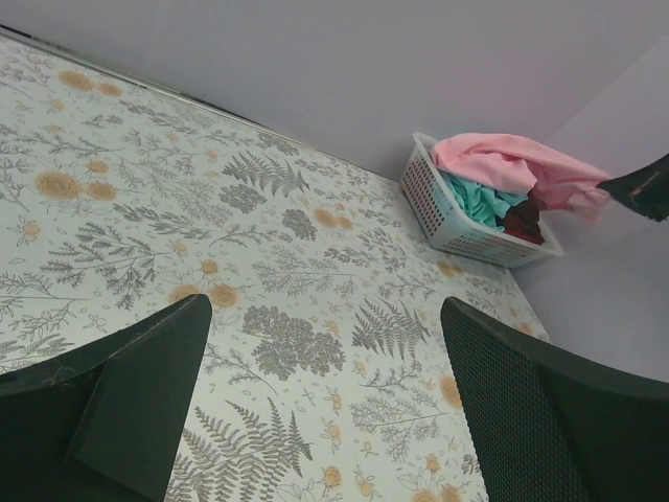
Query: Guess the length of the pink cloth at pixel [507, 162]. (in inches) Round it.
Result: 12 in.
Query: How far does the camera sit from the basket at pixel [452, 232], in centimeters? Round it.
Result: 73 cm.
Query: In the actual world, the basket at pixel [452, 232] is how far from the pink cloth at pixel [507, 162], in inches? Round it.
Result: 7 in.
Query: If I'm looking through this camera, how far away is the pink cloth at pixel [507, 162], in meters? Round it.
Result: 0.75 m.
